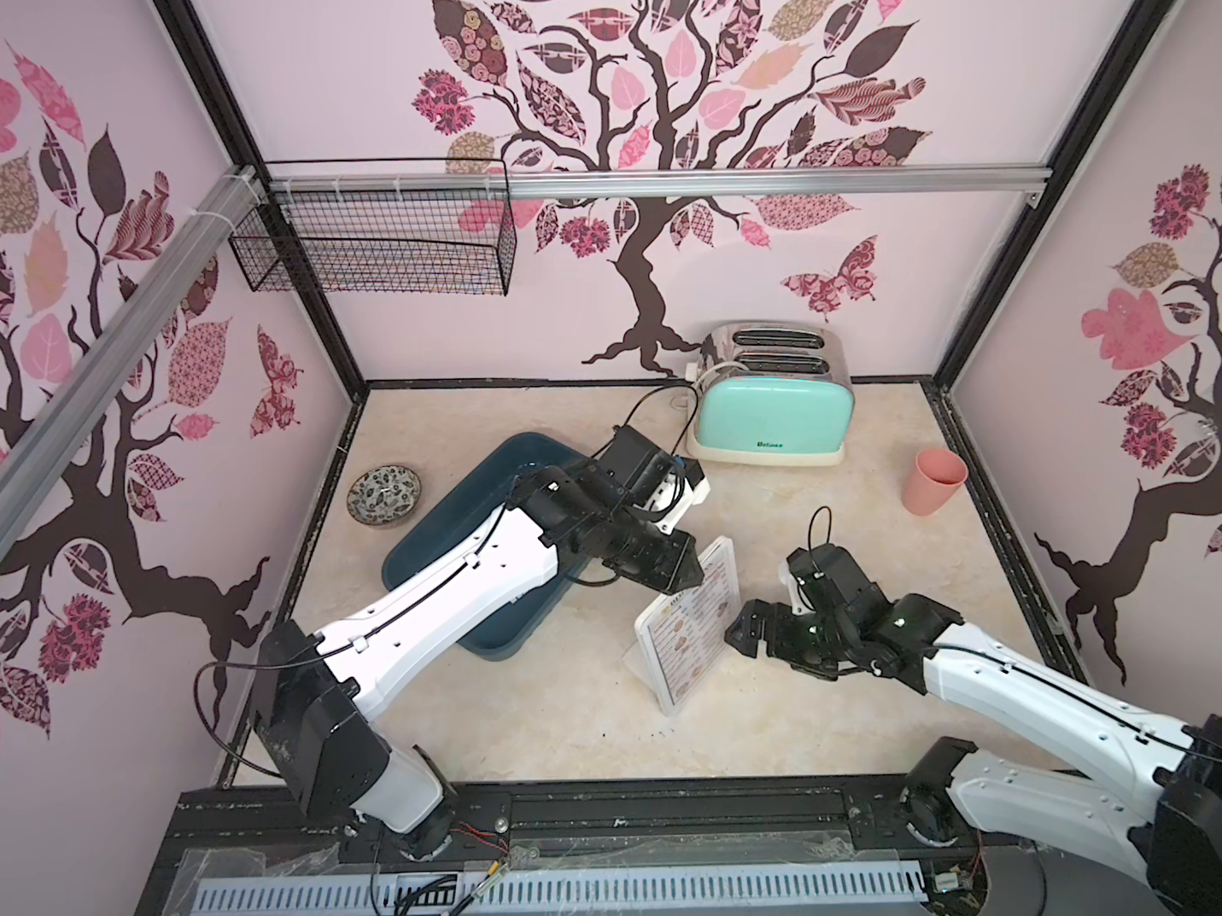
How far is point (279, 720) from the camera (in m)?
0.448
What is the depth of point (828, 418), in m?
1.023
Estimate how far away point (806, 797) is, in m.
0.785
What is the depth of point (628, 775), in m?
0.795
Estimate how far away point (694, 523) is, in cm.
103.2
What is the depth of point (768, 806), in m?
0.770
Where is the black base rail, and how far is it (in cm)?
(694, 829), 75.4 cm
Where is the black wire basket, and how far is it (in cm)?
(356, 226), 96.3 cm
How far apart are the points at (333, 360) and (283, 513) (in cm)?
34.3
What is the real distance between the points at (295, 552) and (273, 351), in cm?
33.8
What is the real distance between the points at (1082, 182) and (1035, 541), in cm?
56.3
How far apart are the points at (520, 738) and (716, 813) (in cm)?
26.7
